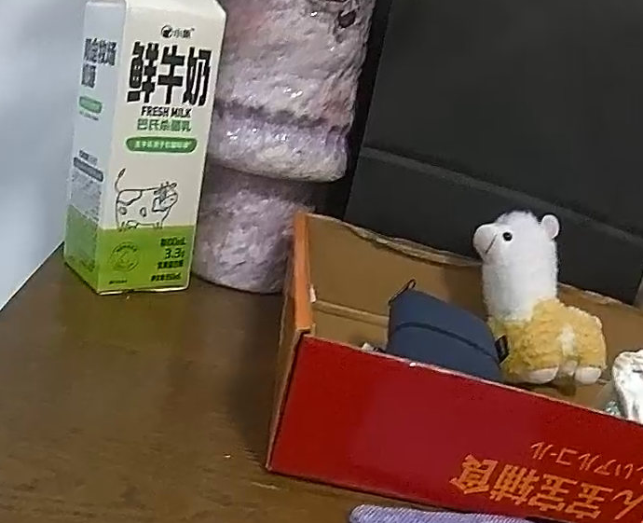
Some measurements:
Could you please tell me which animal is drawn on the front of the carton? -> A spotted cow
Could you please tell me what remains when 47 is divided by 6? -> The remainder is 5, because 6 times 7 is 42 and 47 minus 42 is 5.
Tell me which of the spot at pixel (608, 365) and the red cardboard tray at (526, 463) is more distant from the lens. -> the spot at pixel (608, 365)
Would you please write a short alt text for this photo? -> A carton of fresh milk stands on a wooden table near an open red box holding a plush toy and a dark blue pouch.
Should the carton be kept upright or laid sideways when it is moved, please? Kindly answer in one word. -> Upright
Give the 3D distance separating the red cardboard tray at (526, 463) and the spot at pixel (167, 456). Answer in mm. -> roughly 168 mm
